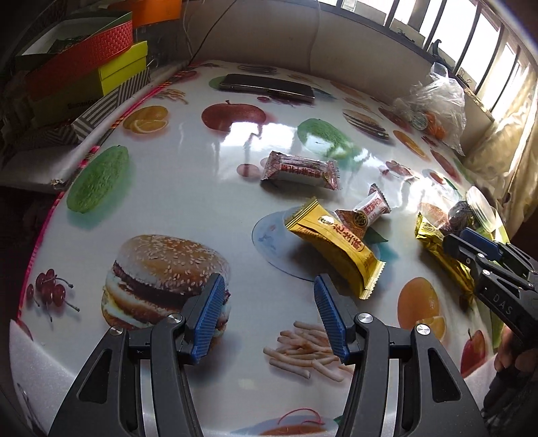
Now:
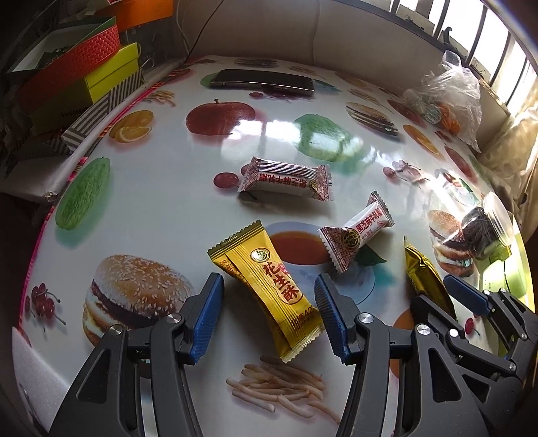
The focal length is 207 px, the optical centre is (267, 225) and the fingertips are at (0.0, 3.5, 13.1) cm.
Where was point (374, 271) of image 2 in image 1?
[379, 248]
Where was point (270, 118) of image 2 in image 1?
[278, 120]
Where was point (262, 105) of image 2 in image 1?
[270, 108]
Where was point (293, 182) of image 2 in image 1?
[309, 173]
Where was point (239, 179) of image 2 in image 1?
[260, 169]
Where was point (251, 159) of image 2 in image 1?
[269, 153]
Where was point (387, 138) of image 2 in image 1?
[379, 141]
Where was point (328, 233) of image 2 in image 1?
[341, 215]
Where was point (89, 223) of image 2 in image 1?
[108, 206]
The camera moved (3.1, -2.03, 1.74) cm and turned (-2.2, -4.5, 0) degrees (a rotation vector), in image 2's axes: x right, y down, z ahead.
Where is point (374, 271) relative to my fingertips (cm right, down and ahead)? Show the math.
Match in image 1: (379, 248)
Lens distortion: significant, but it mostly cancels in the depth
Corrected for the turn = (379, 248) rotated by (2.2, 4.5, 0) degrees = (401, 241)
Shift in y = 241 - 271 = -30 px
Pixels from centre = 241 - 225 = 16 px
Depth = (focal length × move down - pixels from centre × move ahead) / shift = (207 × (-2.03) - 16 × 1.74) / (-30) = (-420.21 - 27.84) / (-30) = -448.05 / (-30) = 14.9 cm
Right of the camera ≈ 8.7 cm
Down from the camera ≈ 3.7 cm
From the fingertips = (right, down, depth) - fingertips = (8.7, 3.7, 14.9) - (0.0, 3.5, 13.1) = (8.7, 0.2, 1.8) cm
Is that point where the fingertips would close? no
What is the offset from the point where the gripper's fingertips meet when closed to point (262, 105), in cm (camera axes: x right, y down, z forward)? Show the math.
Match in image 1: (270, 108)
Lens distortion: significant, but it mostly cancels in the depth
Corrected for the turn = (270, 108) rotated by (2.2, 4.5, 0) degrees = (287, 97)
Shift in x = 287 - 262 = 25 px
Pixels from centre = 287 - 267 = 20 px
Depth = (focal length × move right - pixels from centre × move ahead) / shift = (207 × 3.1 - 20 × 1.74) / 25 = (641.7 - 34.8) / 25 = 606.9 / 25 = 24.3 cm
Right of the camera ≈ -0.7 cm
Down from the camera ≈ -16.1 cm
From the fingertips = (right, down, depth) - fingertips = (-0.7, -16.1, 24.3) - (0.0, 3.5, 13.1) = (-0.7, -19.6, 11.2) cm
Is that point where the fingertips would close? no
